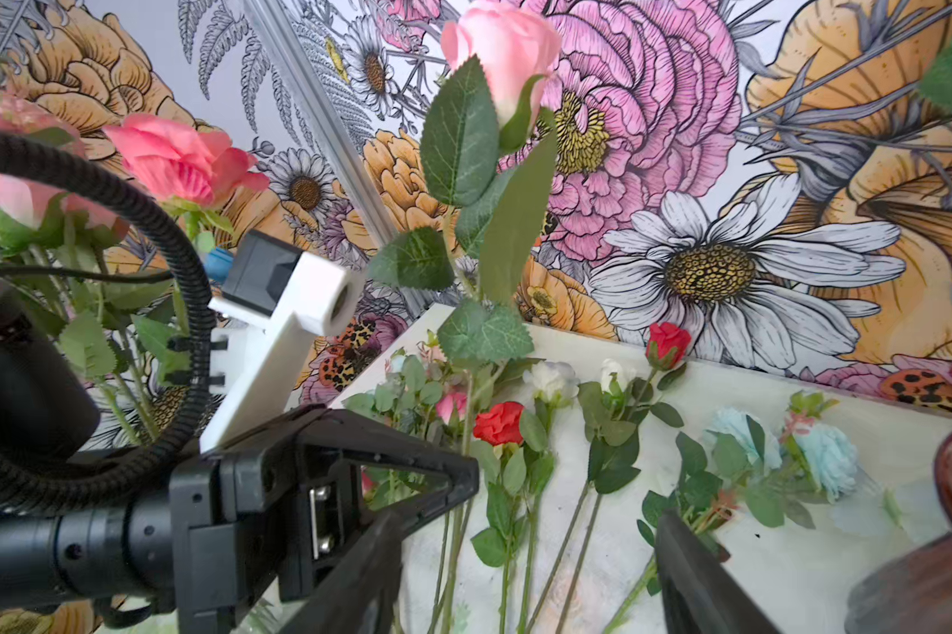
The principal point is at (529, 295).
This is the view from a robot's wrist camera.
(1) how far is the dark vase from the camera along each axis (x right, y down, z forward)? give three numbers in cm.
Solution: 22.1, 13.5, 19.8
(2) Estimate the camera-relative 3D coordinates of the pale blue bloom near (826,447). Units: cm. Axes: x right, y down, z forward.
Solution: 27.7, 11.6, 34.7
